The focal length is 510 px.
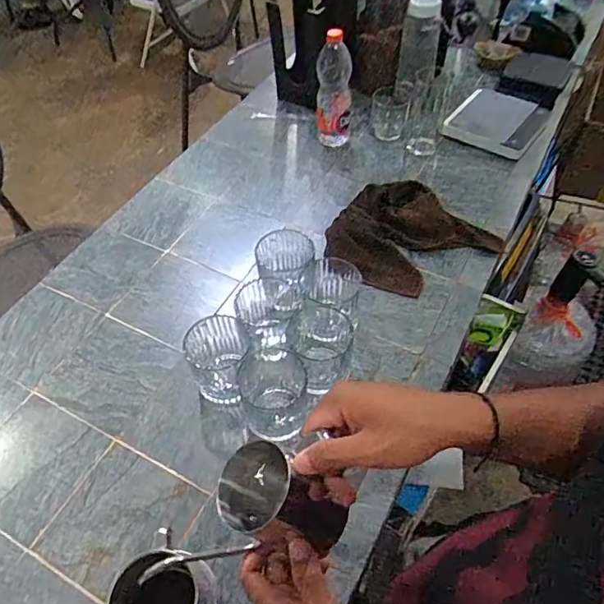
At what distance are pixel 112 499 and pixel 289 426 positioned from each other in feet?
0.746

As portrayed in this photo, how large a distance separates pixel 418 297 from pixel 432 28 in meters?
0.562

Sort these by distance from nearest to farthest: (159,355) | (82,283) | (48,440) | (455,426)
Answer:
1. (455,426)
2. (48,440)
3. (159,355)
4. (82,283)

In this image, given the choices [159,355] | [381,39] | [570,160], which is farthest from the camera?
[570,160]

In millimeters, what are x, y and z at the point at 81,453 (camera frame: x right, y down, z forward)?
(-279, 192, 631)

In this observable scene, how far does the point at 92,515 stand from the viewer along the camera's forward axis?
0.579 m

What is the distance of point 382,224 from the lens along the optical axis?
841 millimetres

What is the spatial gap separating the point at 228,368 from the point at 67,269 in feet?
1.208

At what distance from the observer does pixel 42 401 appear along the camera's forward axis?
0.687 meters

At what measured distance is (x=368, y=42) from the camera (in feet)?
3.704

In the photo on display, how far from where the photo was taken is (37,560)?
0.551 metres

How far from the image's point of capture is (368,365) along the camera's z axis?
27.31 inches

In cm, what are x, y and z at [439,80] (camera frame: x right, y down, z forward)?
(26.8, -43.1, 100.4)

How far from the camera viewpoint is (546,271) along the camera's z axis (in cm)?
155.5

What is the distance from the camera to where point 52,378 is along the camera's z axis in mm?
708

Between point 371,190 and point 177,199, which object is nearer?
point 371,190

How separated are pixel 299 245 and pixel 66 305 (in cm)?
37.9

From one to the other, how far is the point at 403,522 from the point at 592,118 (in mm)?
1365

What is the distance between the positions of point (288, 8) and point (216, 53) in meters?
0.903

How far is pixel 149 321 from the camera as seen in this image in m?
0.763

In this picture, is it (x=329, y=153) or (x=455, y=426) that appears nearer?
(x=455, y=426)

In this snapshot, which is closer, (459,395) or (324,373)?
(459,395)

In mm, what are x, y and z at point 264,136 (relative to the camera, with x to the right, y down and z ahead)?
(-79, -343, 1061)
